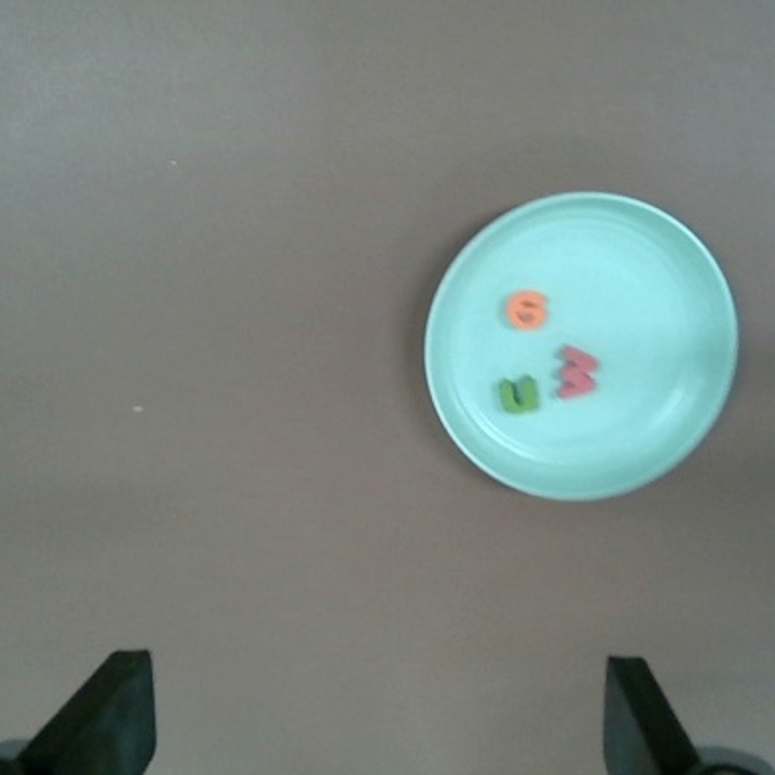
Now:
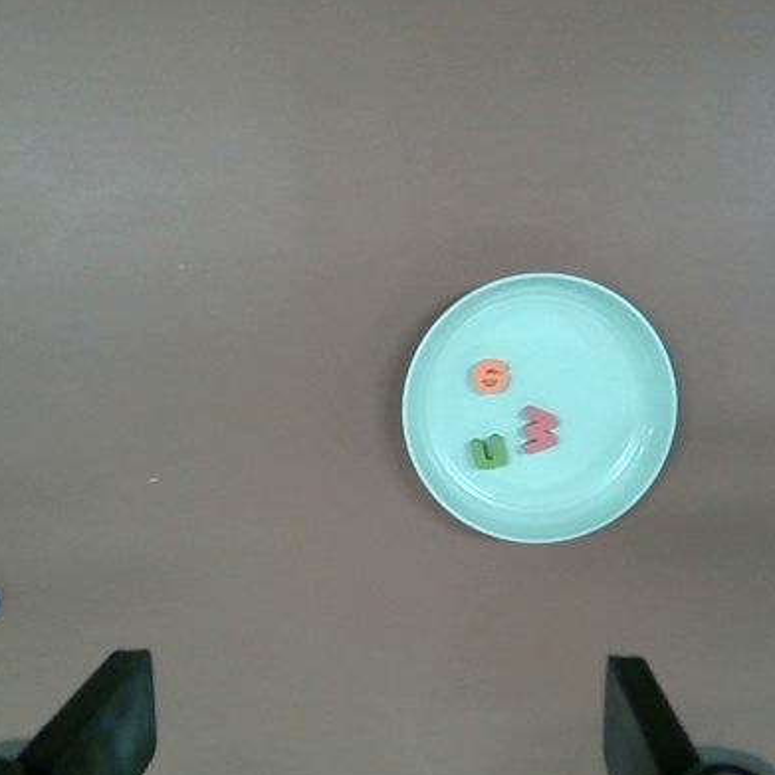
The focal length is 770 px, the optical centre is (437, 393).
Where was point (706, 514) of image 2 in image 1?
[751, 473]
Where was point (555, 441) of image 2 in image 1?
[593, 385]
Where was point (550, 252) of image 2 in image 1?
[603, 169]
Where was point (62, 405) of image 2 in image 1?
[32, 319]
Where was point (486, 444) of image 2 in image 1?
[516, 386]
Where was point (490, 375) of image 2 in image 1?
[525, 308]
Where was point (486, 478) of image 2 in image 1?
[514, 424]
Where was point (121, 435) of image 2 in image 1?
[101, 356]
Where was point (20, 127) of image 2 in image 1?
out of view
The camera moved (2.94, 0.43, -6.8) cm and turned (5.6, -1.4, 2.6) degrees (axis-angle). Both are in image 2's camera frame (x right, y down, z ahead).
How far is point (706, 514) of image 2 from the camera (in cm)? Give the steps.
Match in image 1: (751, 473)
Lens distortion: small
Corrected for the turn = (751, 473) rotated by (-5.6, 1.4, -2.6) degrees = (783, 536)
Parallax in x = 783 - 706 = 77 px
Pixels from centre = 783 - 437 = 346 px
Depth = (focal length × move right - pixels from centre × move ahead) / parallax = (770 × 2.94 - 346 × (-6.8)) / 77 = (2263.8 - (-2352.8)) / 77 = 4616.6 / 77 = 60.0 cm
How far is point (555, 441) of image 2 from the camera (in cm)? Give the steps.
Match in image 1: (593, 385)
Lens distortion: small
Corrected for the turn = (593, 385) rotated by (-5.6, 1.4, -2.6) degrees = (614, 453)
Parallax in x = 614 - 555 = 59 px
Pixels from centre = 614 - 437 = 177 px
Depth = (focal length × move right - pixels from centre × move ahead) / parallax = (770 × 2.94 - 177 × (-6.8)) / 59 = (2263.8 - (-1203.6)) / 59 = 3467.4 / 59 = 58.8 cm
